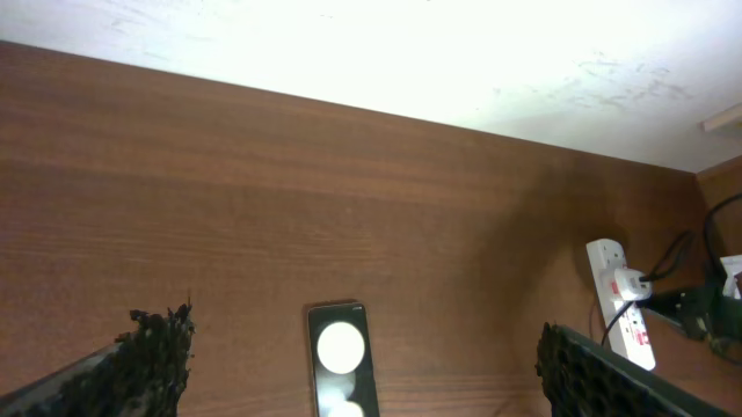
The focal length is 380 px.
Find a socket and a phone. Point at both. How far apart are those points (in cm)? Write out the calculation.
Socket: pixel (627, 336), depth ≈ 57.7 cm
Phone: pixel (346, 399), depth ≈ 41.8 cm
Gap in the image plane ≈ 42.6 cm
Depth gap = 57.7 − 41.8 = 15.9 cm
Total distance = √(gap in the image plane² + depth gap²) = √(42.6² + 15.9²) = 45.5 cm
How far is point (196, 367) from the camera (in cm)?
38.2
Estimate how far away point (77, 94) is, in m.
0.44
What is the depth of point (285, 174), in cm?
49.6
